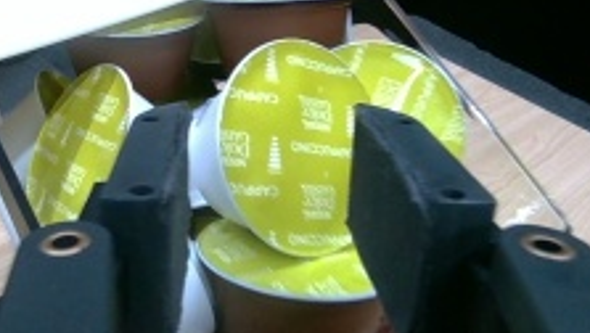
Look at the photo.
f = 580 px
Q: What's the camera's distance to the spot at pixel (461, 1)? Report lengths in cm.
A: 150.5 cm
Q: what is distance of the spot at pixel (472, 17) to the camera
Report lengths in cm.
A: 150.5 cm
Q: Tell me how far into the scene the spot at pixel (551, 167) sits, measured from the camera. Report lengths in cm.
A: 49.4 cm
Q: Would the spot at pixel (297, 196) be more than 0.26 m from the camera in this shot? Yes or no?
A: no
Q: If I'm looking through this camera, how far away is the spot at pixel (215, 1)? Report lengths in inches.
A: 6.7 in
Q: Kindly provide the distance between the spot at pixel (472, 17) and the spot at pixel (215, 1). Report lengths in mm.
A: 1452 mm
